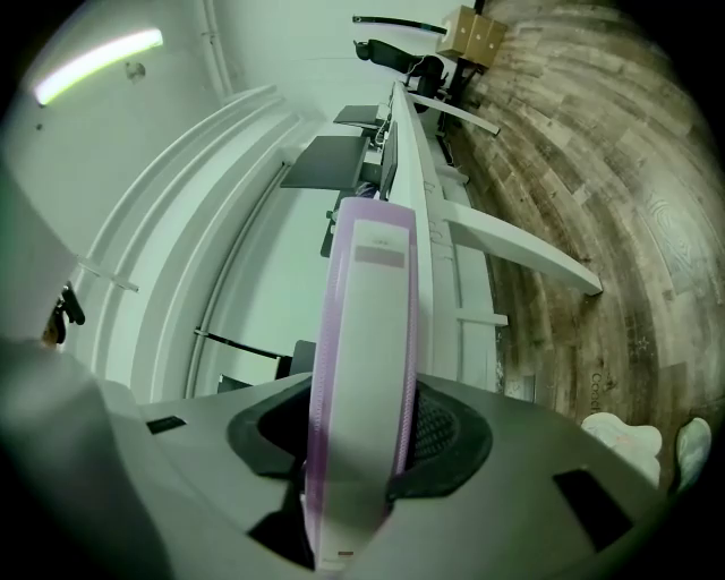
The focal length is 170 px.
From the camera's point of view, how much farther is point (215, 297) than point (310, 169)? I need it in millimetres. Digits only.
303
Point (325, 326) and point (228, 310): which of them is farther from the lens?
point (228, 310)
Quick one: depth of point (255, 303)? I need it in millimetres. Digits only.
982
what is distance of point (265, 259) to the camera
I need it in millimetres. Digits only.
1099
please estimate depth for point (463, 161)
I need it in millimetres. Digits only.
1224
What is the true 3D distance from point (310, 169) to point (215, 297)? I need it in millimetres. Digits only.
1009
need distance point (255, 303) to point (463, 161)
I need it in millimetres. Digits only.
2056
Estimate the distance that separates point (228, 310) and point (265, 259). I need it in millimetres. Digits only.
425
